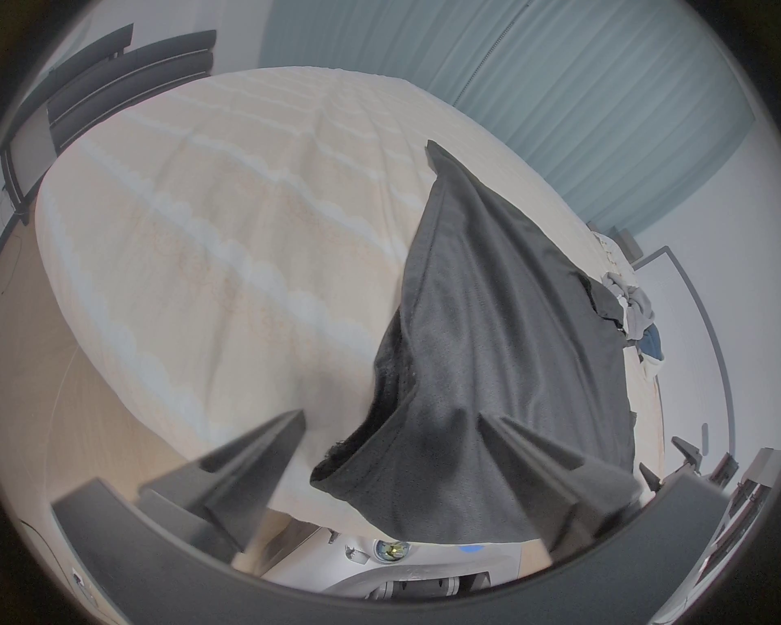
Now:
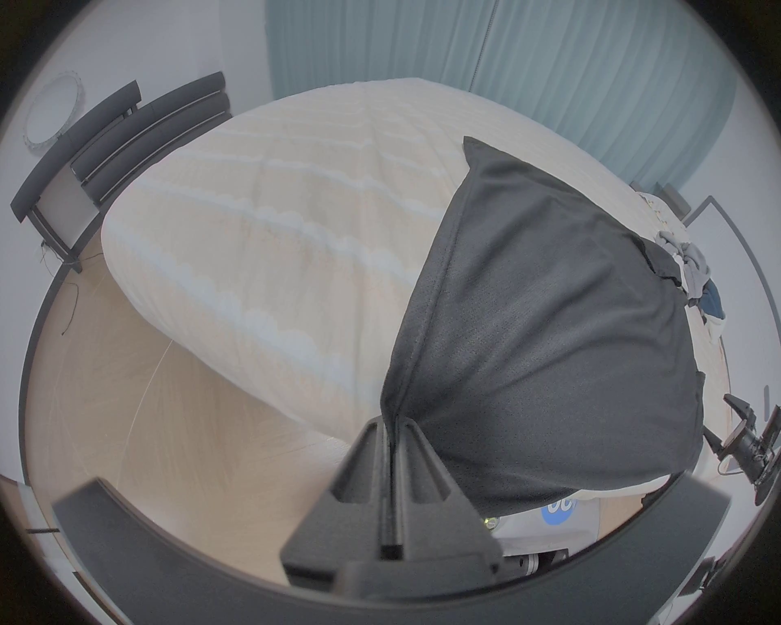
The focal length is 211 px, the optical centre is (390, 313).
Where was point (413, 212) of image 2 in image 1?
[324, 218]
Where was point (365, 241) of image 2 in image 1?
[250, 249]
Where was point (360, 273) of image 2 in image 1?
[231, 290]
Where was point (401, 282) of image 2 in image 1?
[277, 308]
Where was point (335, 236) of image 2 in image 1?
[218, 238]
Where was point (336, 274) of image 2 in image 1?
[204, 288]
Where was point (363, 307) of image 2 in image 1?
[223, 336]
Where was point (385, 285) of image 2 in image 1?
[257, 309]
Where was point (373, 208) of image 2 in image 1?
[276, 207]
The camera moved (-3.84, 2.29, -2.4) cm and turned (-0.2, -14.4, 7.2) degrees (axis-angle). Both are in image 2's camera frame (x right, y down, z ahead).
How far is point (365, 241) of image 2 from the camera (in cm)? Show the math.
Match in image 1: (250, 249)
Lens distortion: too large to triangulate
Depth ≈ 14.8 cm
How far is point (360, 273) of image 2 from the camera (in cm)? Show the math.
Match in image 1: (231, 290)
Lens distortion: too large to triangulate
Depth ≈ 13.7 cm
